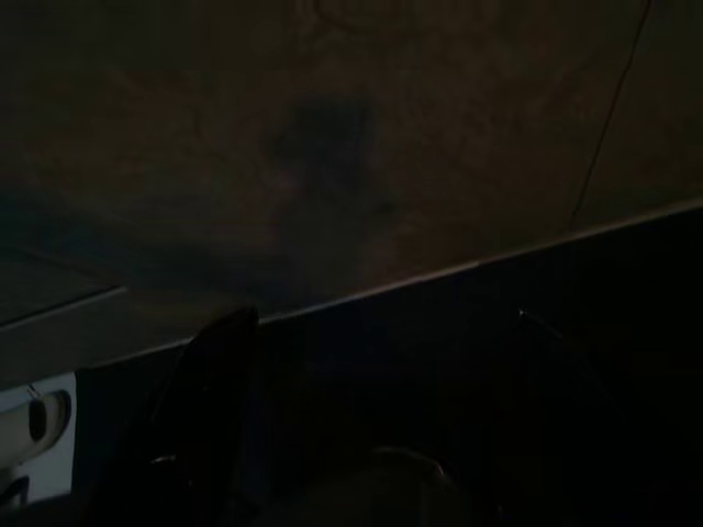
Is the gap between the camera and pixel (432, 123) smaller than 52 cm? Yes.
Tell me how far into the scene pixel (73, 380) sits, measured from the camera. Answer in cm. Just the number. 95.4
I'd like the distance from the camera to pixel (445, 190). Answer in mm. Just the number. 422
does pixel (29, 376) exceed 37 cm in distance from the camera Yes.
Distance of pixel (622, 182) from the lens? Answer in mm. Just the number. 483
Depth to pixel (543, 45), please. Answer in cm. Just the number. 26.5
